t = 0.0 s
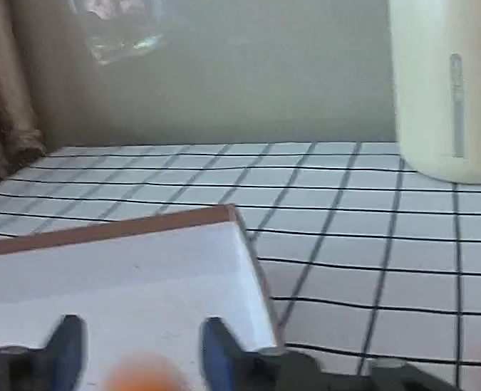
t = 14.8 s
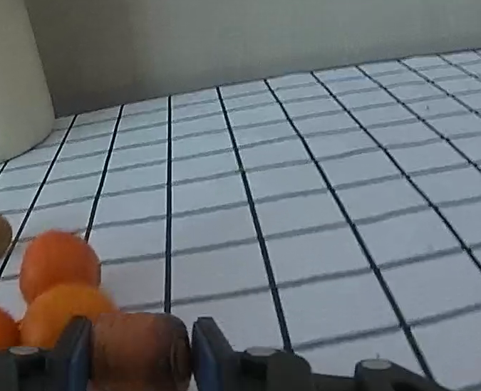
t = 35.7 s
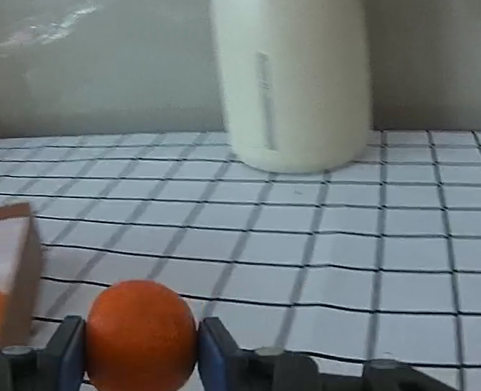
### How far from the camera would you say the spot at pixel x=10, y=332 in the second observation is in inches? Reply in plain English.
The estimated depth of the spot at pixel x=10, y=332 in the second observation from the camera is 6.9in.

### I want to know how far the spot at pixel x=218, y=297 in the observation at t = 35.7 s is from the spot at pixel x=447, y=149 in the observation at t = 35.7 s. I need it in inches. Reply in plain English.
In the real scene, the spot at pixel x=218, y=297 in the observation at t = 35.7 s and the spot at pixel x=447, y=149 in the observation at t = 35.7 s are separated by 10.7in, point to point.

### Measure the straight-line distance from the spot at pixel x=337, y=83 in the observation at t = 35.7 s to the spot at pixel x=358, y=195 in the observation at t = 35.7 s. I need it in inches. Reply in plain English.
Measured in 3D, the distance from the spot at pixel x=337, y=83 in the observation at t = 35.7 s to the spot at pixel x=358, y=195 in the observation at t = 35.7 s is 3.5in.

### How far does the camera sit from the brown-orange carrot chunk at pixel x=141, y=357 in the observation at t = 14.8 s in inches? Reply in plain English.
From the lens, the brown-orange carrot chunk at pixel x=141, y=357 in the observation at t = 14.8 s is about 4.8in away.

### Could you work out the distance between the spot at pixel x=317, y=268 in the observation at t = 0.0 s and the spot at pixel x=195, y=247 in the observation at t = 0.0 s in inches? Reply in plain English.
From the spot at pixel x=317, y=268 in the observation at t = 0.0 s to the spot at pixel x=195, y=247 in the observation at t = 0.0 s it is 3.0in.

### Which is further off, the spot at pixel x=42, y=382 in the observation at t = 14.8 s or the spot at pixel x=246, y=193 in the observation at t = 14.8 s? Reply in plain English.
Between the spot at pixel x=42, y=382 in the observation at t = 14.8 s and the spot at pixel x=246, y=193 in the observation at t = 14.8 s, the object deeper in the scene is the spot at pixel x=246, y=193 in the observation at t = 14.8 s.

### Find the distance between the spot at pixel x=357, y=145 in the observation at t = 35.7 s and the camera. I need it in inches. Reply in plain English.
The estimated depth of the spot at pixel x=357, y=145 in the observation at t = 35.7 s from the camera is 17.7in.

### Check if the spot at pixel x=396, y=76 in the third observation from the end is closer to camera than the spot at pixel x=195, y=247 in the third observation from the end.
no

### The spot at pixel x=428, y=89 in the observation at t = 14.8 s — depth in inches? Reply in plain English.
The distance from the camera to the spot at pixel x=428, y=89 in the observation at t = 14.8 s is 16.9in.

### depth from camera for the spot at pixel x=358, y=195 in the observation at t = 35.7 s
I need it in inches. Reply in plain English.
The z-distance from the camera to the spot at pixel x=358, y=195 in the observation at t = 35.7 s is 15.9in.

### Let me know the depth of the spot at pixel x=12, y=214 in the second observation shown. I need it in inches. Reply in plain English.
The spot at pixel x=12, y=214 in the second observation shown appears at a camera distance of 12.8in.

